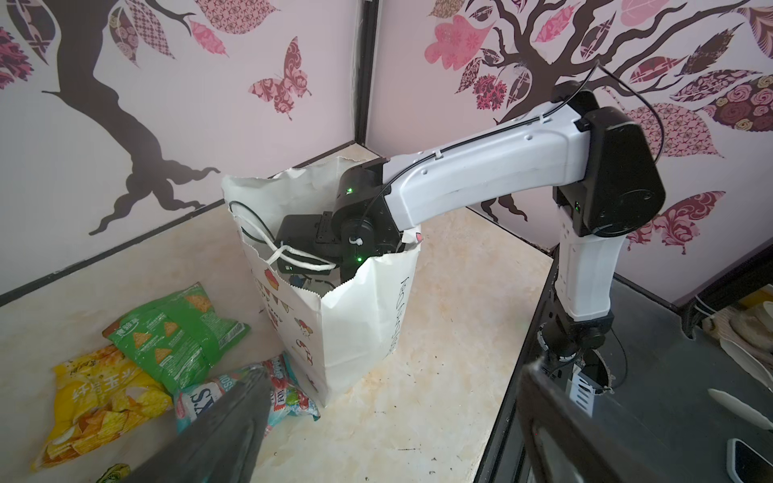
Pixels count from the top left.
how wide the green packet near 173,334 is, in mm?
Approximately 130 mm

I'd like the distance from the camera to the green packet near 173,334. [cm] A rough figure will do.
Approximately 39 cm

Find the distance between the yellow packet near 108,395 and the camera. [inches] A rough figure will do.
Approximately 14 in

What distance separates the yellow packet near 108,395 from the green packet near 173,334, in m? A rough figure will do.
Approximately 0.09 m

